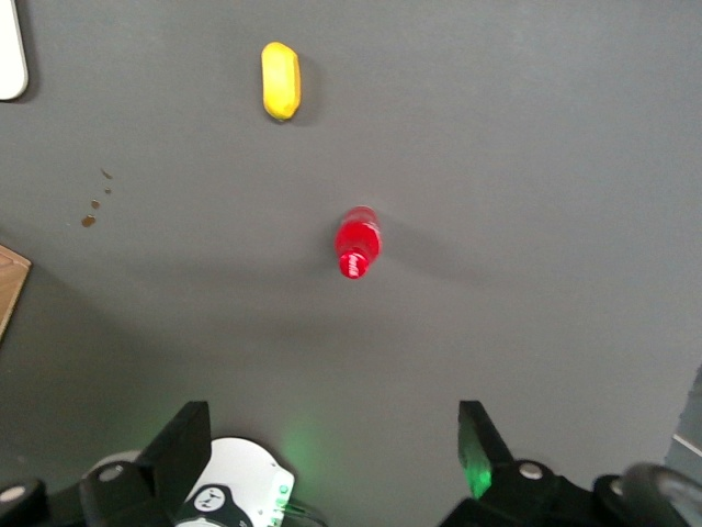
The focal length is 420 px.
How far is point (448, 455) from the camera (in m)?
0.67
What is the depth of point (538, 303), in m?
0.59
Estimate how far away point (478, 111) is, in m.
0.52
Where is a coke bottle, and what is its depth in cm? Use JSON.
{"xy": [357, 244], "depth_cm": 41.7}
